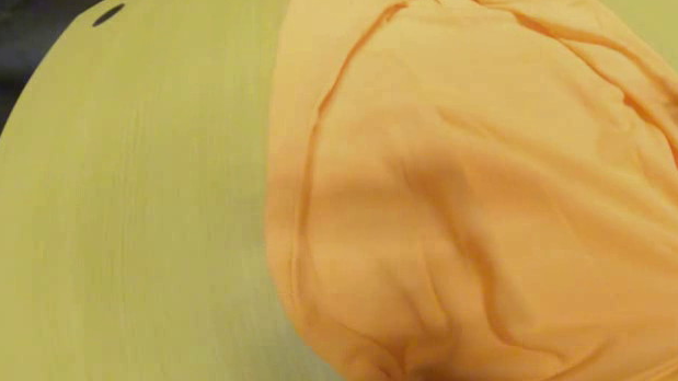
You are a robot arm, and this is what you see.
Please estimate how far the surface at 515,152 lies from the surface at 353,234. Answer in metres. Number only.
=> 0.090
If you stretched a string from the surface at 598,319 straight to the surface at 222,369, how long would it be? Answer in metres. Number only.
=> 0.176
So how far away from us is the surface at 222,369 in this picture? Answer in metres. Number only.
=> 0.136
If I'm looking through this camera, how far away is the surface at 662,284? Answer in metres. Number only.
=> 0.113
